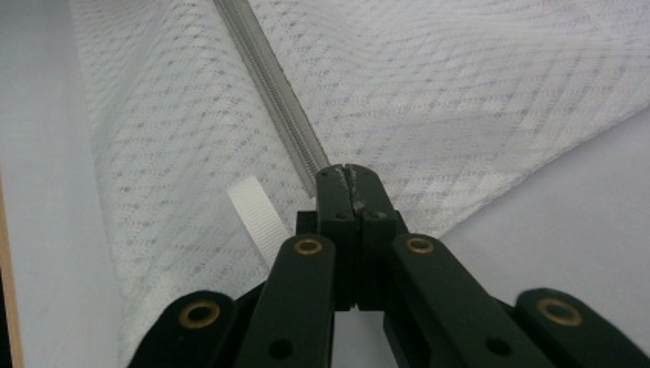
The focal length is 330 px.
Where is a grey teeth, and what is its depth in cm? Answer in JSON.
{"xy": [269, 75], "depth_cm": 14.0}
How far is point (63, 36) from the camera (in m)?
0.199
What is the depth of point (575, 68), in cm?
12.0
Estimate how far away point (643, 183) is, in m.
0.101
